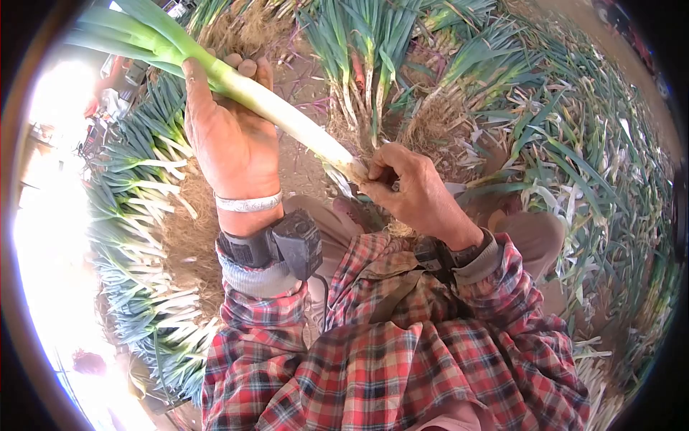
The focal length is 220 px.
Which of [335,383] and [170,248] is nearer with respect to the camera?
[335,383]

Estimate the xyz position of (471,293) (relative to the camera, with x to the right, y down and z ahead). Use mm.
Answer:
(146, 99, 233)

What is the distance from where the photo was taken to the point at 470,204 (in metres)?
0.774

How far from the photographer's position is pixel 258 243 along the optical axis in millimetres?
176

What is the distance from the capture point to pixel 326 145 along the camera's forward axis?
0.725 feet

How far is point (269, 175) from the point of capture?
0.540 feet

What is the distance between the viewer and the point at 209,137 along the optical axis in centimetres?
12.2

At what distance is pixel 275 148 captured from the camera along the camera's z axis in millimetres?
165

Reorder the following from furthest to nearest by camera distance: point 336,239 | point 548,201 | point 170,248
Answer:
1. point 170,248
2. point 548,201
3. point 336,239

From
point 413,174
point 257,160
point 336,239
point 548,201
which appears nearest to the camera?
point 257,160

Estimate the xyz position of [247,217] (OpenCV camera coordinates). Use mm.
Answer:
(-86, 4, 164)

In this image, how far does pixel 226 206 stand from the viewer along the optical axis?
149mm

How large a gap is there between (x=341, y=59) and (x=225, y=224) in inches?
35.74

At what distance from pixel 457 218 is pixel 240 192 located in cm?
21.1

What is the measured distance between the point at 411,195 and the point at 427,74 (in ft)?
2.983

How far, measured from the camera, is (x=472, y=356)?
0.172 metres

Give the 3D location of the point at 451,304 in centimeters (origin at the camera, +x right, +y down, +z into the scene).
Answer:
(15.1, 14.1, 29.5)

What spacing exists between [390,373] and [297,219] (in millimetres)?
158

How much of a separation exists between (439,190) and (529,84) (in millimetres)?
1185

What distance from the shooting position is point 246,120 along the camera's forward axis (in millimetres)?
163

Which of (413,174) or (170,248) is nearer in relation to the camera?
(413,174)

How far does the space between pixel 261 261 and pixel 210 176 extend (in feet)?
0.292
